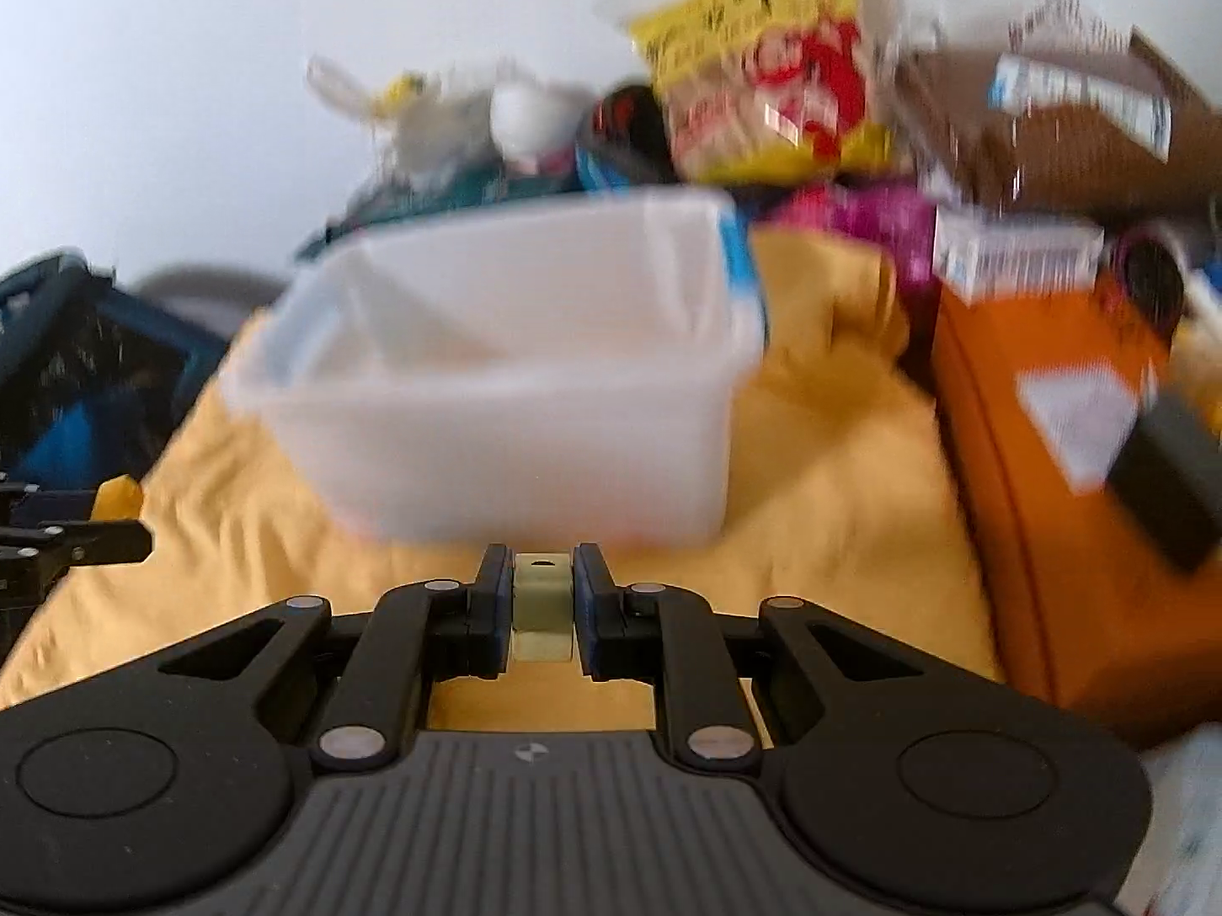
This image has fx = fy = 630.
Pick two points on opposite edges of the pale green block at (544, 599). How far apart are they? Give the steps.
Physical span: about 2.3 cm
Edges: (544, 554), (544, 663)
Span in the image = 663 - 554 = 109 px
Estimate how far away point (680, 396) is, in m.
0.258
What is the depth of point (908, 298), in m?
0.404
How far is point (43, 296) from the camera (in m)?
0.586
